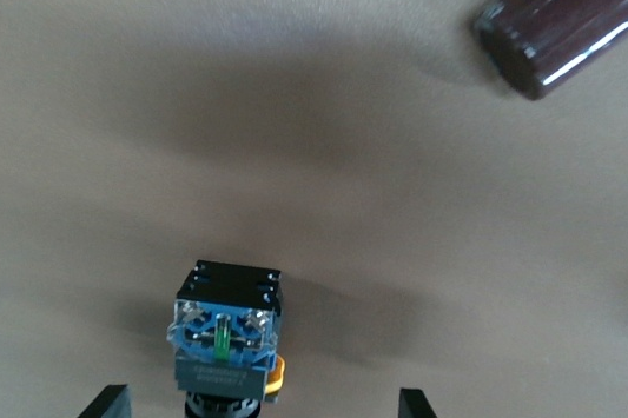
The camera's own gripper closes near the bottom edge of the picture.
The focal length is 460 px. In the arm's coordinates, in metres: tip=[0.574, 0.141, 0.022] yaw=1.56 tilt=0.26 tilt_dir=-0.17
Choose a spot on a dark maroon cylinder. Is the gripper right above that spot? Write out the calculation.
Dark maroon cylinder: pixel (580, 4)
Where the gripper would land: (269, 390)
Offset right in the image ≈ 0.082 m
Offset up in the image ≈ 0.127 m
Image right, in the arm's axes = (cos(yaw), sin(yaw)) = (cos(1.56), sin(1.56)) = (0.011, 1.000)
Image up, in the arm's axes = (-sin(yaw), cos(yaw)) = (-1.000, 0.011)
Move = offset right × image right + offset up × image up = 0.082 × (0.011, 1.000) + 0.127 × (-1.000, 0.011) = (-0.126, 0.083) m
Target = tip + move = (0.574, 0.141) + (-0.126, 0.083) = (0.448, 0.224) m
Distance to move = √((-0.126)² + 0.083²) = 0.151 m
Lined up (within 0.02 m)? 0.151 ≥ 0.02, so no
